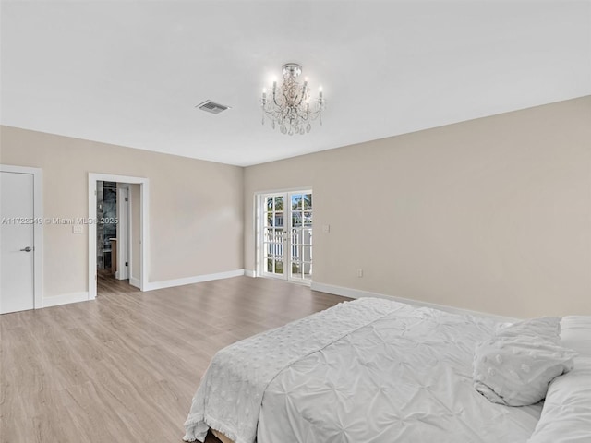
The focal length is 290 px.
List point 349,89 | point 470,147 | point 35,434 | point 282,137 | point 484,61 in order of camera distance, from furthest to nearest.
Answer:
point 282,137 > point 470,147 > point 349,89 > point 484,61 > point 35,434

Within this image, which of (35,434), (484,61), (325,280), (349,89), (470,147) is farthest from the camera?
(325,280)

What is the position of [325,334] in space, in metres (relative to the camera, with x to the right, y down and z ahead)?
(0.20, 0.74, 1.90)

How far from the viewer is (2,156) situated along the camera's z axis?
4.05 m

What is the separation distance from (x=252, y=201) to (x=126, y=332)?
160 inches

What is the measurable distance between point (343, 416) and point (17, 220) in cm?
521

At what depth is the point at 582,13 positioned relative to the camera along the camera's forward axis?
189cm

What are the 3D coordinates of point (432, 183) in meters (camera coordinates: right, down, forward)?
(1.97, -0.55, 4.16)

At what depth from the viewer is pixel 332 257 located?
5.35 metres

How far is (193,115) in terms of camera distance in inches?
144

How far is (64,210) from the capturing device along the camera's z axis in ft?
14.9

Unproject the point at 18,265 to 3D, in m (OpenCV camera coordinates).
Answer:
(-3.98, 0.63, 4.15)

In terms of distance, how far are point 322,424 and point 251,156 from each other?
5.34m

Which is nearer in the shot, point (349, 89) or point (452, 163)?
point (349, 89)

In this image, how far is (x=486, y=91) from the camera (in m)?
3.01

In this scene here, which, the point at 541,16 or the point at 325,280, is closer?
the point at 541,16

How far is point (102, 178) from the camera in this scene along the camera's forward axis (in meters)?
4.91

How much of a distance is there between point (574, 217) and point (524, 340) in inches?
109

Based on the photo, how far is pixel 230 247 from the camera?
6855 mm

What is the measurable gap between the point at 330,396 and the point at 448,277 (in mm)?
3358

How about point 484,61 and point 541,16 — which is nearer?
point 541,16

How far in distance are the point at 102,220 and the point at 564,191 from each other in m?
8.83

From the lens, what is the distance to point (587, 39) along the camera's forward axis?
2139 millimetres
